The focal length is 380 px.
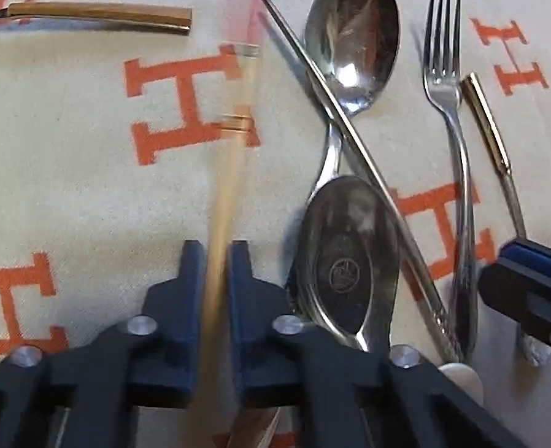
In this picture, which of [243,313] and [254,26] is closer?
[243,313]

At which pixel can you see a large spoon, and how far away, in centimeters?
(353, 28), 13.0 centimeters

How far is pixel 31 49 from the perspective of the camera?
12.7cm

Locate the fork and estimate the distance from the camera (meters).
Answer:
[445, 71], 0.153 meters

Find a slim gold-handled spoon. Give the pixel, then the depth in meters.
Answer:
[491, 132], 0.150 meters

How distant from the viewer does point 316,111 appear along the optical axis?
0.143 m

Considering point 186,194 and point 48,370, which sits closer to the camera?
point 48,370

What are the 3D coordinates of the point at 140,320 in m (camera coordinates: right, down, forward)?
(-0.031, 0.024, 0.084)

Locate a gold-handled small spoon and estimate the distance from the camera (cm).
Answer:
(67, 10), 12.3 cm

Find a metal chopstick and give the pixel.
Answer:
(376, 174)

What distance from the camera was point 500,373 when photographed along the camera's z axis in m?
0.145

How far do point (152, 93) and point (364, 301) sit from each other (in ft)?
0.370

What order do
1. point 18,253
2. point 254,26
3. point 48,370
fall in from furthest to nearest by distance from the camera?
point 254,26 > point 18,253 > point 48,370

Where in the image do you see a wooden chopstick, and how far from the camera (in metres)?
(234, 145), 0.137 metres

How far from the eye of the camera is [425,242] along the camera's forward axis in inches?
5.69

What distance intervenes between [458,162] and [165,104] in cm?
12.6

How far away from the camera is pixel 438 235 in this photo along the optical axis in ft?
0.479

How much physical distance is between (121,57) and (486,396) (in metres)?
0.220

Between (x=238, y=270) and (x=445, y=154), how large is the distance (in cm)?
10.2

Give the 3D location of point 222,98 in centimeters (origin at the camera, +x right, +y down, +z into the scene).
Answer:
(-2.0, -4.8, 13.8)

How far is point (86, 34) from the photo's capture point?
0.433ft

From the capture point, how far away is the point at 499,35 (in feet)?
0.544

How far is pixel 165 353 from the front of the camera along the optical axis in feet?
0.262
